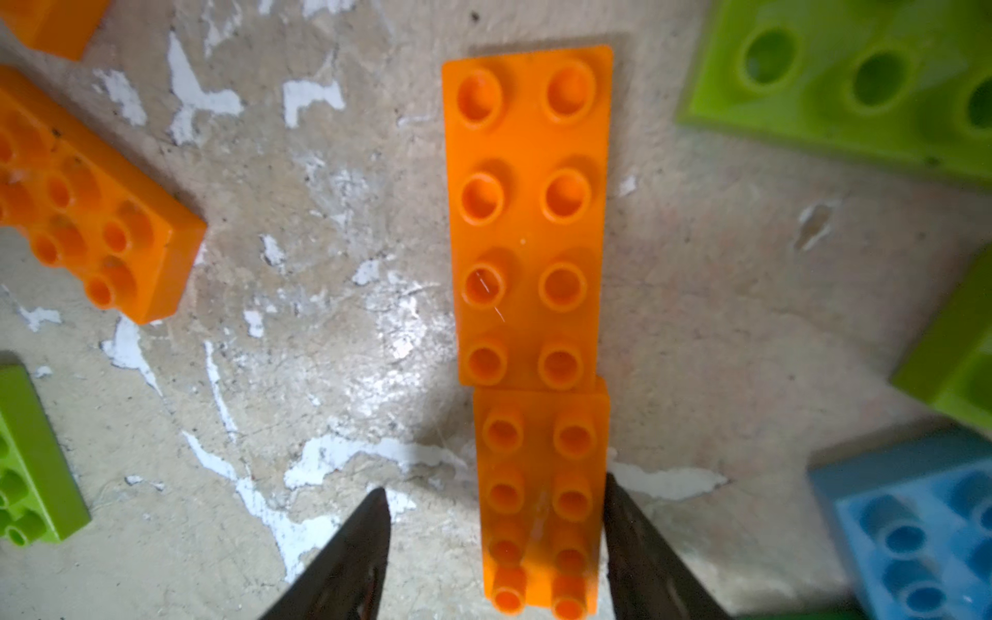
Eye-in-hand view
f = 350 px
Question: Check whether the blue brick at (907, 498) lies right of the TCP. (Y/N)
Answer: Y

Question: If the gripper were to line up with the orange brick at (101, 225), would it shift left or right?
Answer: left

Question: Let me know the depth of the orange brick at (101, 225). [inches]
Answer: 3.4

